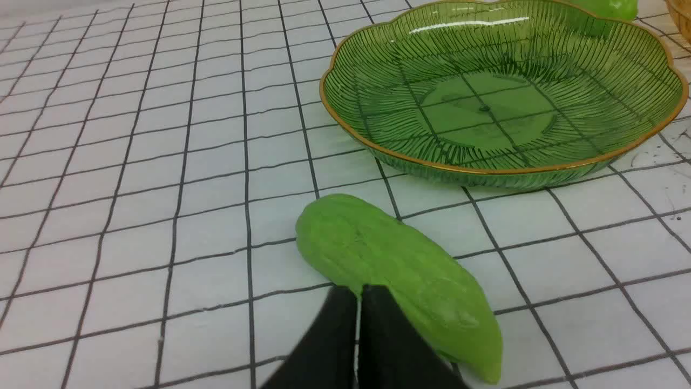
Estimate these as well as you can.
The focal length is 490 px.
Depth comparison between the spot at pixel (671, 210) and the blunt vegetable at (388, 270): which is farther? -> My answer is the spot at pixel (671, 210).
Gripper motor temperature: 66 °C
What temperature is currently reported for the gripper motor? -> The gripper motor temperature is reported as 66 °C.
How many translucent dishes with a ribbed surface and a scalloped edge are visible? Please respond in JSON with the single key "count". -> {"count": 1}
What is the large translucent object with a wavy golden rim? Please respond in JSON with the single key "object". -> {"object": "plate"}
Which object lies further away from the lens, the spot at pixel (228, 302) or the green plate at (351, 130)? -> I think the green plate at (351, 130).
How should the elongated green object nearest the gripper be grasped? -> Close the gripper gently across its narrower sides and lift it steadily.
